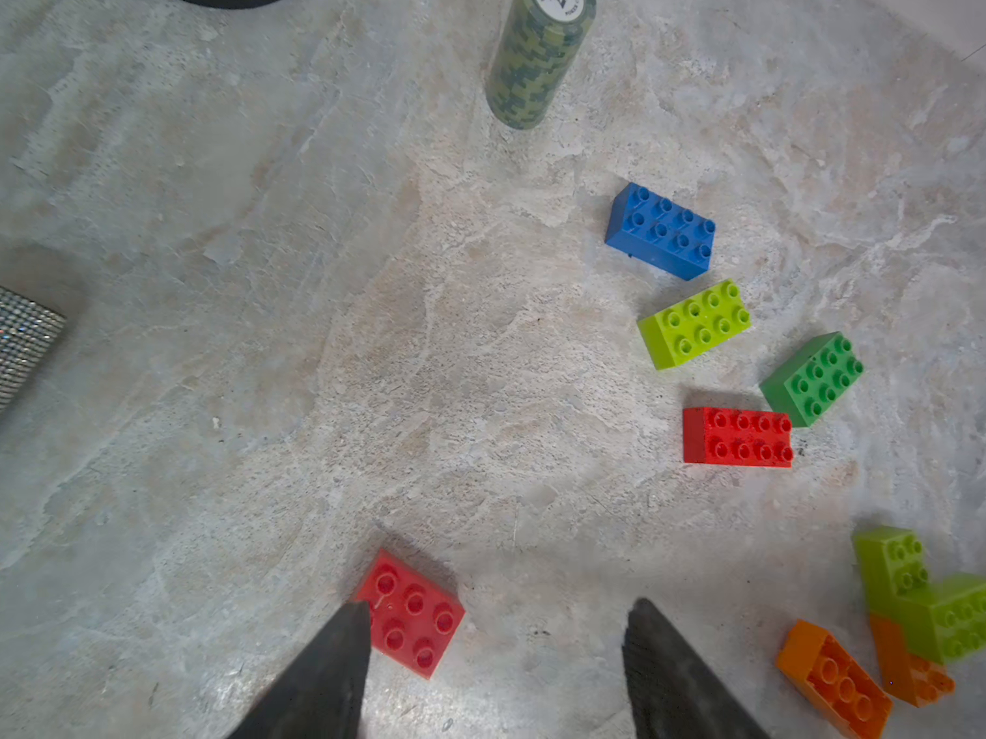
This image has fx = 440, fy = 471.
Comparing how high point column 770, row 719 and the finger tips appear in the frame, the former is lower.
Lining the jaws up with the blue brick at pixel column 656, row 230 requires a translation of 9.2 cm to the right and 4.0 cm up.
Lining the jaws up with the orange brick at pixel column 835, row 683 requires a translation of 19.2 cm to the right and 17.3 cm down.
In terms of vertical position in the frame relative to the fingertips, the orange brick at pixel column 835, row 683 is further down.
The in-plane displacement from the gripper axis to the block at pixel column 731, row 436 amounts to 13.6 cm to the right and 6.1 cm down.
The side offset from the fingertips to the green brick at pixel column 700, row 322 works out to 12.0 cm to the right.
